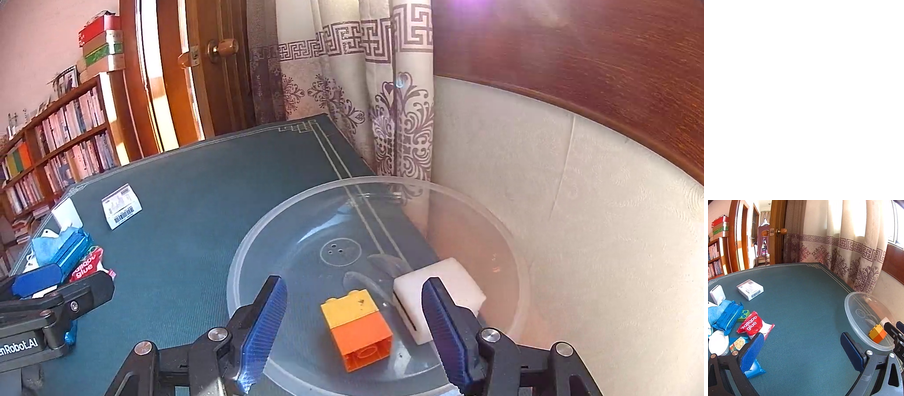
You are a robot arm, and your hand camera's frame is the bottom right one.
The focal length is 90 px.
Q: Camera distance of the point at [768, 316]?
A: Maybe 218 mm.
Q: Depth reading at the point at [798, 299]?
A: Roughly 283 mm.
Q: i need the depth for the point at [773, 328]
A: Looks like 192 mm.
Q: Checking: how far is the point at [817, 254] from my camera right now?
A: It's about 648 mm away.
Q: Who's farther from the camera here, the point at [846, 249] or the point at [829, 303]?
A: I'd go with the point at [846, 249].
